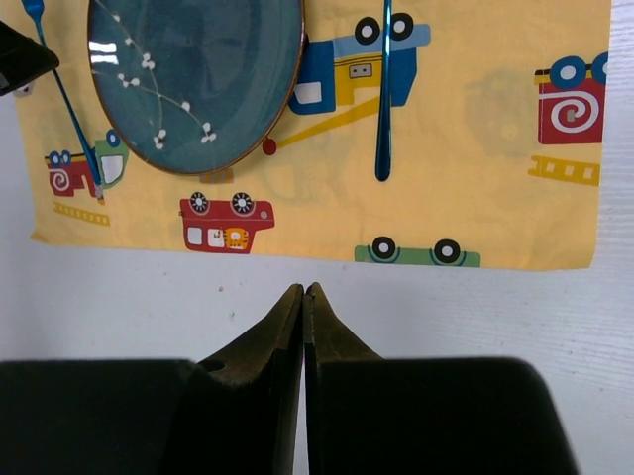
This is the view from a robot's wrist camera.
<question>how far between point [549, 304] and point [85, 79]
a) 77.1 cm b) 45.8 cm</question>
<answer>b) 45.8 cm</answer>
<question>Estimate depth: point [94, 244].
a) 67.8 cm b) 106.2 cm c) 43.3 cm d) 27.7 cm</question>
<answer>c) 43.3 cm</answer>
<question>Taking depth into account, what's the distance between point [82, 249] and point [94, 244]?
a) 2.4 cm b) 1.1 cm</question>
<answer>a) 2.4 cm</answer>
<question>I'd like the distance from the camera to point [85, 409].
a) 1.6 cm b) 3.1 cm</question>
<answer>b) 3.1 cm</answer>
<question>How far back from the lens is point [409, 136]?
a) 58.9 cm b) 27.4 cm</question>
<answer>b) 27.4 cm</answer>
